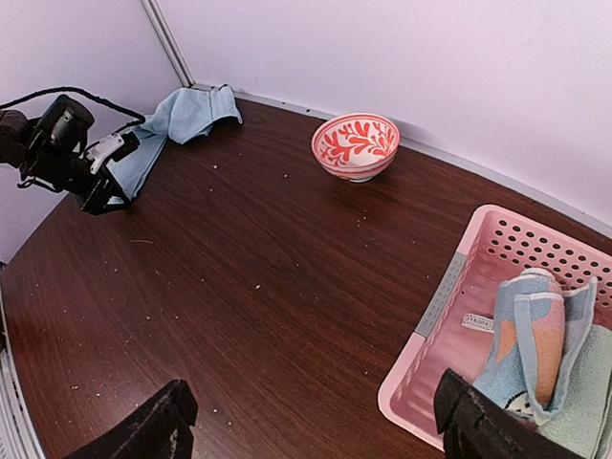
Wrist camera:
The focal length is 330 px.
Moving the small white tag seen at (x=474, y=322) which way, right or left, would make it more off-centre in the picture?
Right
Which way should the gripper move sideways to back away from the small white tag seen at (x=474, y=322), left or right, from the camera's view?
Left
